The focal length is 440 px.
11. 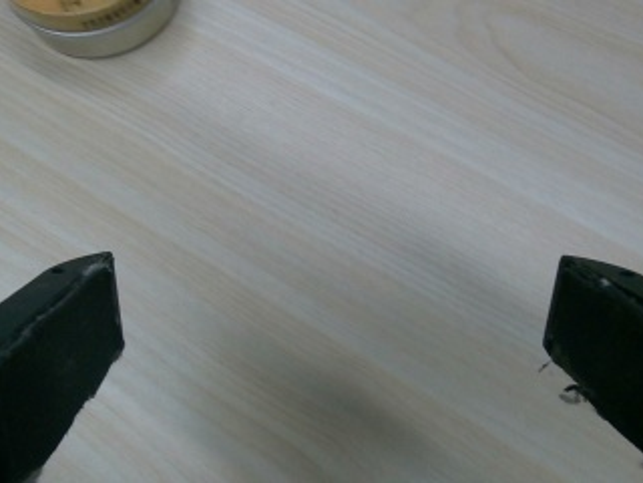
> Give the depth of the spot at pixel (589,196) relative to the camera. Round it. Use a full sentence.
The spot at pixel (589,196) lies at roughly 17 centimetres from the camera.
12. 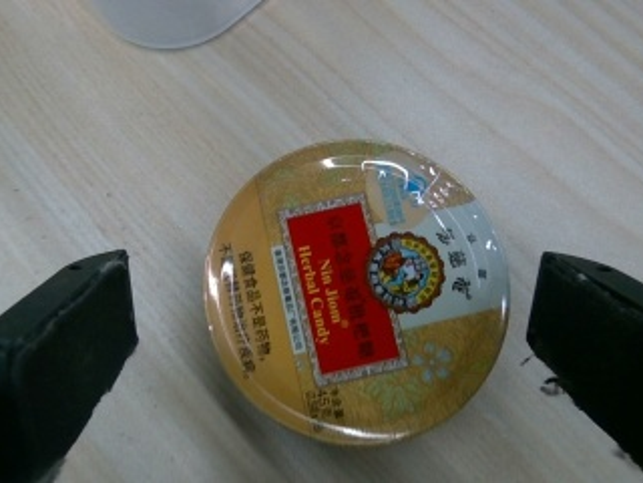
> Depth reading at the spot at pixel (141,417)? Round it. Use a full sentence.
The depth of the spot at pixel (141,417) is 12 centimetres.
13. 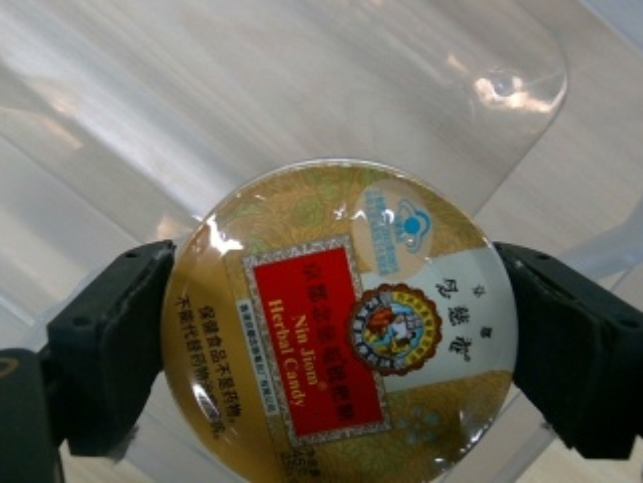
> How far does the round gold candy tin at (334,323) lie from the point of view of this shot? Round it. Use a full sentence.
Looking through the camera, the round gold candy tin at (334,323) is about 7 centimetres away.
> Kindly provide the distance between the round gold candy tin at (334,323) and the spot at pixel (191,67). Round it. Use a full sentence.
Measured point to point, the round gold candy tin at (334,323) and the spot at pixel (191,67) are 15 centimetres apart.
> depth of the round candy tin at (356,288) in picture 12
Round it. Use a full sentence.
The scene depth at the round candy tin at (356,288) in picture 12 is 10 centimetres.
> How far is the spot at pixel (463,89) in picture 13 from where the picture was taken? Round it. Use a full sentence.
Along the camera's viewing axis, the spot at pixel (463,89) in picture 13 is 19 centimetres out.
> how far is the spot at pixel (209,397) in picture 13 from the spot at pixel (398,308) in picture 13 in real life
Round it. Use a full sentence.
The spot at pixel (209,397) in picture 13 lies at a distance from the spot at pixel (398,308) in picture 13 of about 4 centimetres.
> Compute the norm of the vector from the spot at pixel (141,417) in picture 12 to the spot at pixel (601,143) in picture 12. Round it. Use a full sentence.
Measured point to point, the spot at pixel (141,417) in picture 12 and the spot at pixel (601,143) in picture 12 are 15 centimetres apart.
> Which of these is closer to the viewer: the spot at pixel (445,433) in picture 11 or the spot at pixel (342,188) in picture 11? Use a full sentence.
Looking at the spot at pixel (445,433) in picture 11 and the spot at pixel (342,188) in picture 11, what sits nearer the lens is the spot at pixel (445,433) in picture 11.
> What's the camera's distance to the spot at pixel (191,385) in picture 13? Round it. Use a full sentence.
Seen from the camera, the spot at pixel (191,385) in picture 13 lies at a depth of 7 centimetres.
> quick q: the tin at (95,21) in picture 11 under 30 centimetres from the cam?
Yes
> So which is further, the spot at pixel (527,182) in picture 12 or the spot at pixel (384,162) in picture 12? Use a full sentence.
As for the spot at pixel (527,182) in picture 12 and the spot at pixel (384,162) in picture 12, the farther away is the spot at pixel (527,182) in picture 12.
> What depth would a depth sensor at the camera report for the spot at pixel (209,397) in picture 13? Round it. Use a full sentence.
The depth of the spot at pixel (209,397) in picture 13 is 7 centimetres.
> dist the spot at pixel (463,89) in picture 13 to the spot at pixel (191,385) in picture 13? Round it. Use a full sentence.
The 3D distance between the spot at pixel (463,89) in picture 13 and the spot at pixel (191,385) in picture 13 comes to 17 centimetres.
